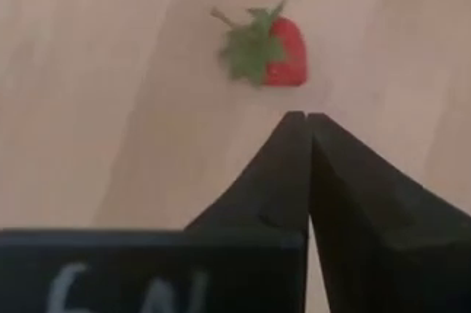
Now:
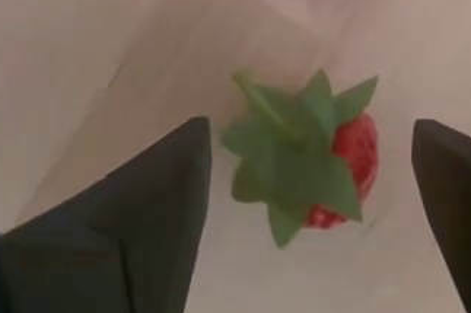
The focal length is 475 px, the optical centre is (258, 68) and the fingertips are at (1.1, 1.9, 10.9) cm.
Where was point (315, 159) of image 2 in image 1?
[264, 43]
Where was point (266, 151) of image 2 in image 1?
[242, 52]
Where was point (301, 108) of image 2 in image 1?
[254, 25]
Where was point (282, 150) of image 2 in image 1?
[247, 45]
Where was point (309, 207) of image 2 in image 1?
[266, 64]
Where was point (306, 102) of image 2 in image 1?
[256, 22]
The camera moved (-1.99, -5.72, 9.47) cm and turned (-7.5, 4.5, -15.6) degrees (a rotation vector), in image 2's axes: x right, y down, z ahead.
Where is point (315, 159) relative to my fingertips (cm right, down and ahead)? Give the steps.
In image 1: (264, 43)
Lens distortion: small
With the camera's turn undone = (264, 43) rotated by (7.5, -4.5, 15.6) degrees = (242, -22)
Shift in y = -22 - 159 = -181 px
Pixels from centre = -22 - 68 = -90 px
Depth = (focal length * move down - pixels from centre * move ahead) / shift = (475 * (-5.72) - (-90) * 9.47) / (-181) = (-2717 - (-852.3)) / (-181) = -1864.7 / (-181) = 10.3 cm
Right of the camera = (x - centre x) * depth / focal length = (315 - 258) * 10.3 / 475 = 1.2 cm
Down from the camera = (y - centre y) * depth / focal length = (159 - 68) * 10.3 / 475 = 2.0 cm
From the fingertips = (right, down, depth) - fingertips = (1.2, 2.0, 10.3) - (1.1, 1.9, 10.9) = (0.1, 0.1, -0.6) cm
Would closing now pinch that exact spot? yes
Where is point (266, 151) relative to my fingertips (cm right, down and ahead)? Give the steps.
In image 1: (242, 52)
Lens distortion: small
With the camera's turn undone = (242, 52) rotated by (7.5, -4.5, 15.6) degrees = (218, -19)
Shift in y = -19 - 151 = -170 px
Pixels from centre = -19 - 68 = -87 px
Depth = (focal length * move down - pixels from centre * move ahead) / shift = (475 * (-5.72) - (-87) * 9.47) / (-170) = (-2717 - (-823.89)) / (-170) = -1893.11 / (-170) = 11.1 cm
Right of the camera = (x - centre x) * depth / focal length = (266 - 258) * 11.1 / 475 = 0.2 cm
Down from the camera = (y - centre y) * depth / focal length = (151 - 68) * 11.1 / 475 = 1.9 cm
From the fingertips = (right, down, depth) - fingertips = (0.2, 1.9, 11.1) - (1.1, 1.9, 10.9) = (-0.9, 0.0, 0.2) cm
Would closing now pinch that exact spot? yes
